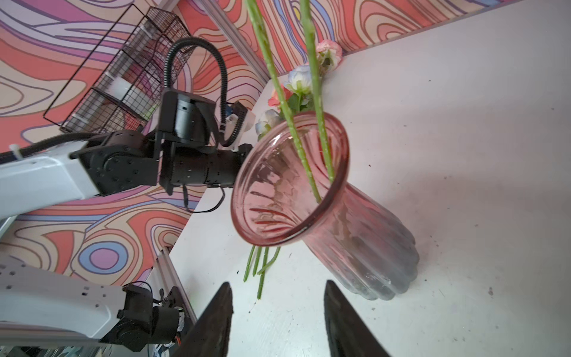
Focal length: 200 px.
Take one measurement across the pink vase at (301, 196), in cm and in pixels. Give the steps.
Physical size: about 19.9 cm
Edge pixels: (263, 137), (366, 298)
Size in pixels = sqrt((366 - 263)^2 + (298 - 137)^2) = 191 px
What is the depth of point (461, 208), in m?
0.235
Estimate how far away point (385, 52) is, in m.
0.446
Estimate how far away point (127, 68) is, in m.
0.551
